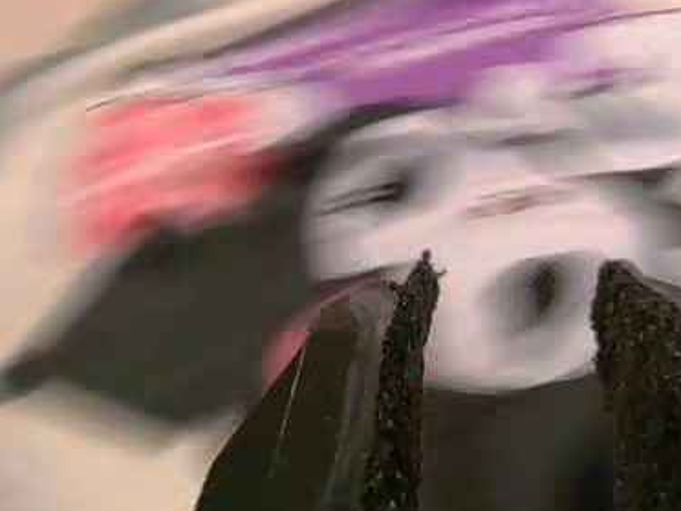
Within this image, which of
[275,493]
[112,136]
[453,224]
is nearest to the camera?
[275,493]

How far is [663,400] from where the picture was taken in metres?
0.08

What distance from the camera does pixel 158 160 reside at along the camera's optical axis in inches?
9.10

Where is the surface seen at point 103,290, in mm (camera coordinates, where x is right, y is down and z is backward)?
(-67, 10, -224)

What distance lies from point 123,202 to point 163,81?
0.06 m

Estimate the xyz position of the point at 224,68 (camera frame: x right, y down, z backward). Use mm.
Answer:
(-39, -63, -259)

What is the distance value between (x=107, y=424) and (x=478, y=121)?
4.88 inches

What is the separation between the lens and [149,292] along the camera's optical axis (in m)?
0.22

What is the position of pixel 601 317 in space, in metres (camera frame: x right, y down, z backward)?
(0.046, 0.011, -0.128)

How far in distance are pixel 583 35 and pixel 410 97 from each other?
51mm

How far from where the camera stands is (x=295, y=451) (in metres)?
0.07

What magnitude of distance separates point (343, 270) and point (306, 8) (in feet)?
0.39

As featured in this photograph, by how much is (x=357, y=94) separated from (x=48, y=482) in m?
0.13

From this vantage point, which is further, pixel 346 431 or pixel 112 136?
pixel 112 136

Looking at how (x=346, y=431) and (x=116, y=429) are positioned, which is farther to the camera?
(x=116, y=429)

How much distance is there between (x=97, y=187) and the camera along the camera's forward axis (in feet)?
0.77

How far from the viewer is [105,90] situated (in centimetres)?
28.9

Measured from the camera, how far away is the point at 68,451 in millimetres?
203

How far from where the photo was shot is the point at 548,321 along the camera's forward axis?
0.507ft

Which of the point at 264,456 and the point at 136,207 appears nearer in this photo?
the point at 264,456

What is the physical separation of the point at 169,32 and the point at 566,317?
212 mm

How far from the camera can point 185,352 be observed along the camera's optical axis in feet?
0.66

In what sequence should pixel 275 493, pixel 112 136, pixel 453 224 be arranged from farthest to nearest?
1. pixel 112 136
2. pixel 453 224
3. pixel 275 493
